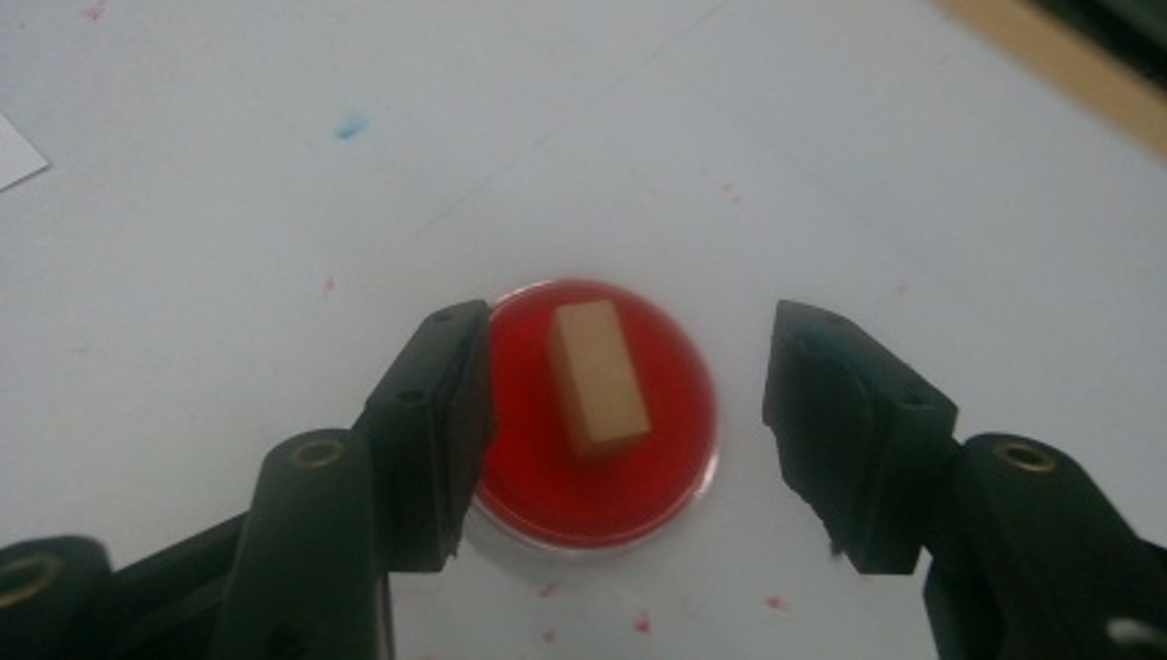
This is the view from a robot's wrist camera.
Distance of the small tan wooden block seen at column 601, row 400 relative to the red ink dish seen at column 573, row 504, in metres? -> 0.031 m
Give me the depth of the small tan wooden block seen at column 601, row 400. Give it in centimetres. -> 14.3 cm
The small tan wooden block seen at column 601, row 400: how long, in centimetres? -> 3.8 cm
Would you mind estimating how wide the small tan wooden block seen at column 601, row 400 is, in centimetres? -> 1.9 cm
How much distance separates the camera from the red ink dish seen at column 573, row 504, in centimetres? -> 15.4 cm
